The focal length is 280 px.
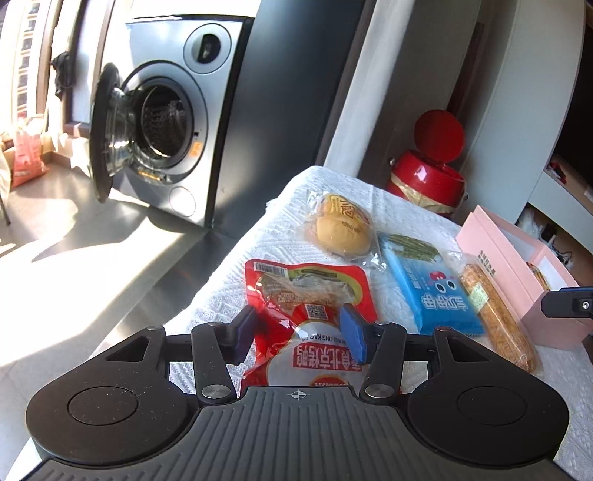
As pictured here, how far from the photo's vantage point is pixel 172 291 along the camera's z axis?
82.1 centimetres

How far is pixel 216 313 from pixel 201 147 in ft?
2.88

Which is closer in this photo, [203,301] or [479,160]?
[203,301]

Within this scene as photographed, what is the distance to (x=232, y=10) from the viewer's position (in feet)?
2.12

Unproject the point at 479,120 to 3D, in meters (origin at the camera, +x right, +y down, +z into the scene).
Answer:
(0.838, -0.574, 0.985)

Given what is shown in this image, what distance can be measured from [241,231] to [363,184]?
2.275 ft

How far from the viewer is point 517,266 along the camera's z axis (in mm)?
232

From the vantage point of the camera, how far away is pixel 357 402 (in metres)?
0.06

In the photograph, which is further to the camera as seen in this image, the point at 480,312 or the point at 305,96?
the point at 305,96

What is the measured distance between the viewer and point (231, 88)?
2.546ft

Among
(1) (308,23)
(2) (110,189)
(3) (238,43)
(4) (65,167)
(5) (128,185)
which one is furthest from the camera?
(4) (65,167)

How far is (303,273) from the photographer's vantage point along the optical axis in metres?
0.20

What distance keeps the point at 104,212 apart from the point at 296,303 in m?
1.21

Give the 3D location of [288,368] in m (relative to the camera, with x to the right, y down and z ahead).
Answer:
(-0.004, 0.061, 0.128)

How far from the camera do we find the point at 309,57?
659 millimetres

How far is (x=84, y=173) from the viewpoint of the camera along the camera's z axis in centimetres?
118.8

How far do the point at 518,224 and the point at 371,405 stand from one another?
5.772 ft

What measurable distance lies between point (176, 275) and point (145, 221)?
0.34 meters

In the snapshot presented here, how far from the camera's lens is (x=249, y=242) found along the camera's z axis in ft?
0.79

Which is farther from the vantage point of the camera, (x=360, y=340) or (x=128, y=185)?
(x=128, y=185)

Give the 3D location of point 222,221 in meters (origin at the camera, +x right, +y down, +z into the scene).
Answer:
(-0.295, -0.090, 1.062)

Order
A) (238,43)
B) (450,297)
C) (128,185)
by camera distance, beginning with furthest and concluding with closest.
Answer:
(128,185) > (238,43) > (450,297)

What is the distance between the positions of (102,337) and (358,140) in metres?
0.88
